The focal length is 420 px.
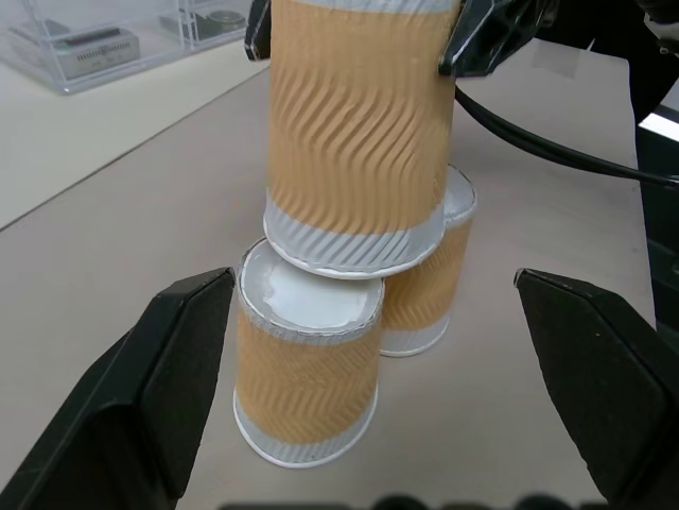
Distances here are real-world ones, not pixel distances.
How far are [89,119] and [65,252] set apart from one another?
167 millimetres

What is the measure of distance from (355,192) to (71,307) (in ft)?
0.632

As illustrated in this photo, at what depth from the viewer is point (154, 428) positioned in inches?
2.38

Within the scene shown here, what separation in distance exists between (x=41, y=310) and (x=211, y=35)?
1.316ft

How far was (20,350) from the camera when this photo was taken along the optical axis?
8.26 inches

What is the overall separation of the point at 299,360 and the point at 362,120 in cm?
8.0

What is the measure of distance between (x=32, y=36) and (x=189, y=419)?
0.434 m

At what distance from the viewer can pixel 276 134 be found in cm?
12.7

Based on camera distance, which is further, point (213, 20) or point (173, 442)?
point (213, 20)

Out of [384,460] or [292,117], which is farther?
[384,460]

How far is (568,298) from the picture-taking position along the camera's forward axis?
3.20 inches

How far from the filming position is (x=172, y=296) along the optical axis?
0.075 metres

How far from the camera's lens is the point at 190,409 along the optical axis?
2.85 inches

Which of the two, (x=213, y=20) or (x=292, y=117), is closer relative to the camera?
(x=292, y=117)

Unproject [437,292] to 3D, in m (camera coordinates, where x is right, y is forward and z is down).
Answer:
(0.048, 0.204, 0.018)

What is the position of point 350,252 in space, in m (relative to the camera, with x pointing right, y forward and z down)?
(0.004, 0.133, -0.001)

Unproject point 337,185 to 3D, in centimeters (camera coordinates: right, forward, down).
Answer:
(0.0, 12.2, -2.1)

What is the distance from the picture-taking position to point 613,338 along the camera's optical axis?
68 mm

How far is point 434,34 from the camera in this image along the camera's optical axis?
0.340 feet

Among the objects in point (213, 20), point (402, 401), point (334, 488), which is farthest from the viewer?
point (213, 20)

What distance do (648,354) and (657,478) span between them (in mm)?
18

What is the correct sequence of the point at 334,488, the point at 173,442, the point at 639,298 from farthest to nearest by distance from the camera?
the point at 639,298, the point at 334,488, the point at 173,442

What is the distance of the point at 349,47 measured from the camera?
0.103 m
